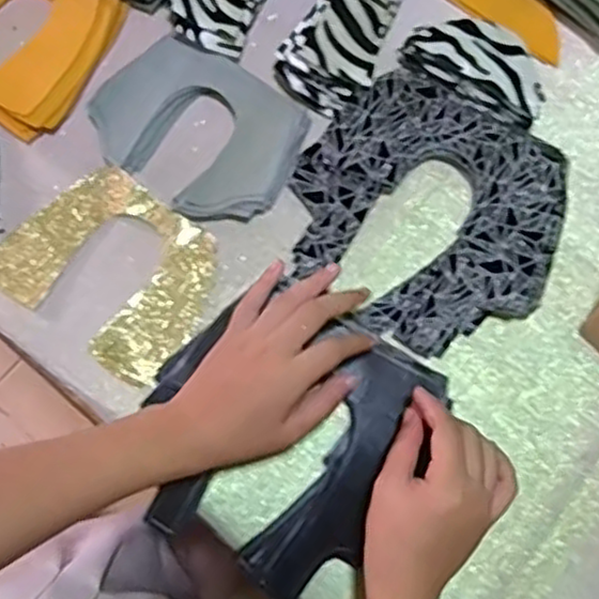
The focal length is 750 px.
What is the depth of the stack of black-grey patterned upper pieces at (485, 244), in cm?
57.2
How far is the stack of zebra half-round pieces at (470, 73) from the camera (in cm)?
60.1
